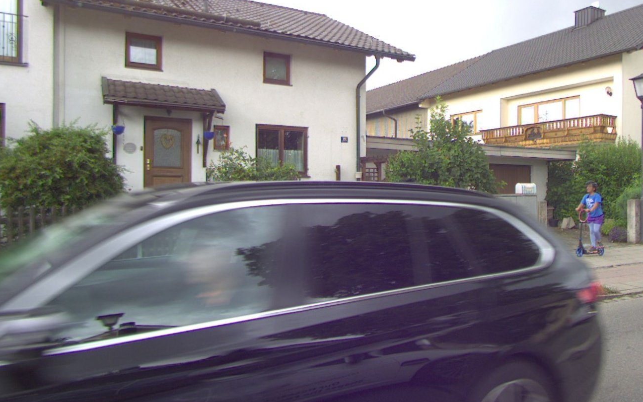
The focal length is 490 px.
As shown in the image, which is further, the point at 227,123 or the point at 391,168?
the point at 227,123

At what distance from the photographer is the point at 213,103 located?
35.4 feet

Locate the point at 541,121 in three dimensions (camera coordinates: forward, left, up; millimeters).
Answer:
(21547, -9962, 3452)

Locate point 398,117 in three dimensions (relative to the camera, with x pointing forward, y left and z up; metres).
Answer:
(32.63, -5.20, 5.43)

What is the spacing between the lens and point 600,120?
761 inches

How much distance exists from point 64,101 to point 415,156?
7.41 m

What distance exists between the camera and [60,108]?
34.0 feet

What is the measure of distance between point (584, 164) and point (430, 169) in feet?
34.3

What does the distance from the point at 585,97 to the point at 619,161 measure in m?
5.98

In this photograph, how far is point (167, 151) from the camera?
11.5 m

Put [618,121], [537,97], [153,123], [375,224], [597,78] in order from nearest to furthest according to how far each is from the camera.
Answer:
[375,224]
[153,123]
[618,121]
[597,78]
[537,97]

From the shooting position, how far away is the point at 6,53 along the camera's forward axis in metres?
9.99

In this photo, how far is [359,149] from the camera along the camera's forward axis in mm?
13633

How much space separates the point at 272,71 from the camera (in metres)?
12.6

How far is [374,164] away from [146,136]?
601 cm

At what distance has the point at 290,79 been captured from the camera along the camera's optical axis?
41.4 feet

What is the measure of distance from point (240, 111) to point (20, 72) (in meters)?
4.54

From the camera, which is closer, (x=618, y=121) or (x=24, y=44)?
(x=24, y=44)

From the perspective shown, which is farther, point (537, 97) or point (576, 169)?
point (537, 97)

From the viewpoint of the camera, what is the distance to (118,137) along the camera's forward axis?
35.7ft

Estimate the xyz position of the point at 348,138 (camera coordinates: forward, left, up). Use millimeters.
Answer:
(13466, -753, 1674)

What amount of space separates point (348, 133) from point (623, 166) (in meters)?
9.98

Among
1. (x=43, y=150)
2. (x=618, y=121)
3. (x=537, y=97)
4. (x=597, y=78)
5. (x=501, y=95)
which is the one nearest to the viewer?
(x=43, y=150)
